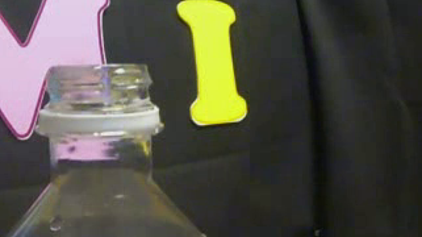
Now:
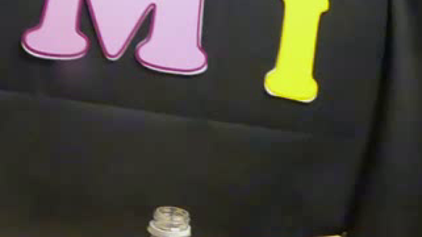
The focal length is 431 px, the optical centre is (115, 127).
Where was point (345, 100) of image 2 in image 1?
[276, 107]
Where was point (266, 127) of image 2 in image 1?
[202, 159]
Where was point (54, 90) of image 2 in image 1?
out of view
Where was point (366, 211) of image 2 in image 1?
[332, 211]
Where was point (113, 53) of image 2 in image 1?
[23, 132]
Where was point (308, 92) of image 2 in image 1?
[237, 111]
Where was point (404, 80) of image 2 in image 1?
[333, 71]
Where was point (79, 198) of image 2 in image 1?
out of view
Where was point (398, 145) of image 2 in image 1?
[347, 136]
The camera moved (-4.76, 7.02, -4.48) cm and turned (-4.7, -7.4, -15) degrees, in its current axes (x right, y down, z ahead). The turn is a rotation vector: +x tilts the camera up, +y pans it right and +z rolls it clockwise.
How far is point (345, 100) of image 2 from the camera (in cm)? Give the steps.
Match in image 1: (276, 107)
Lens distortion: too large to triangulate
Depth ≈ 101.0 cm
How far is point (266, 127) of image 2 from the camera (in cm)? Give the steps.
Match in image 1: (202, 159)
Lens distortion: too large to triangulate
Depth ≈ 90.0 cm
